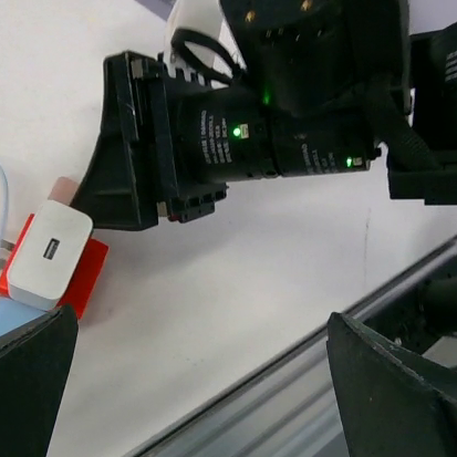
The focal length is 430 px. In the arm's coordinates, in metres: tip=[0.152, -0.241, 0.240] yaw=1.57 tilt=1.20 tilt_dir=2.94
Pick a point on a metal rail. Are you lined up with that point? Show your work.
Metal rail: at (253, 419)
Going straight down, the gripper lands at: (82, 356)
Offset right in the image: about 0.158 m
Offset up in the image: about -0.051 m
Image right, in the arm's axes = (cos(yaw), sin(yaw)) = (cos(1.57), sin(1.57)) = (0.001, 1.000)
Image up, in the arm's axes = (-sin(yaw), cos(yaw)) = (-1.000, 0.001)
Move = offset right * image right + offset up * image up = 0.158 * (0.001, 1.000) + (-0.051) * (-1.000, 0.001) = (0.051, 0.158) m
Goal = tip + move = (0.152, -0.241) + (0.051, 0.158) = (0.203, -0.083) m
Distance to move = sqrt(0.051^2 + 0.158^2) = 0.166 m
Lined up (within 0.02 m)? 0.166 >= 0.02, so no
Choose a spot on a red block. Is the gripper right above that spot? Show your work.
Red block: at (82, 290)
Going straight down, the gripper lands at: (82, 356)
Offset right in the image: about -0.015 m
Offset up in the image: about 0.042 m
Image right, in the arm's axes = (cos(yaw), sin(yaw)) = (cos(1.57), sin(1.57)) = (0.001, 1.000)
Image up, in the arm's axes = (-sin(yaw), cos(yaw)) = (-1.000, 0.001)
Move = offset right * image right + offset up * image up = -0.015 * (0.001, 1.000) + 0.042 * (-1.000, 0.001) = (-0.042, -0.015) m
Goal = tip + move = (0.152, -0.241) + (-0.042, -0.015) = (0.110, -0.256) m
Distance to move = sqrt((-0.042)^2 + (-0.015)^2) = 0.045 m
Lined up (within 0.02 m)? 0.045 >= 0.02, so no
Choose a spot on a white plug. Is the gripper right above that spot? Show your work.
White plug: at (49, 257)
Going straight down, the gripper lands at: (82, 356)
Offset right in the image: about -0.043 m
Offset up in the image: about 0.047 m
Image right, in the arm's axes = (cos(yaw), sin(yaw)) = (cos(1.57), sin(1.57)) = (0.001, 1.000)
Image up, in the arm's axes = (-sin(yaw), cos(yaw)) = (-1.000, 0.001)
Move = offset right * image right + offset up * image up = -0.043 * (0.001, 1.000) + 0.047 * (-1.000, 0.001) = (-0.047, -0.043) m
Goal = tip + move = (0.152, -0.241) + (-0.047, -0.043) = (0.105, -0.284) m
Distance to move = sqrt((-0.047)^2 + (-0.043)^2) = 0.064 m
Lined up (within 0.02 m)? 0.064 >= 0.02, so no
